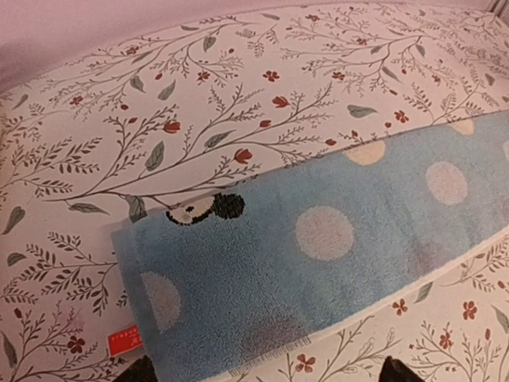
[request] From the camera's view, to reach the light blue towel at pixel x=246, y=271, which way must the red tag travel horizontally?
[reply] right
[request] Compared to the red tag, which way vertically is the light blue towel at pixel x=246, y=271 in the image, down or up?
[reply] up
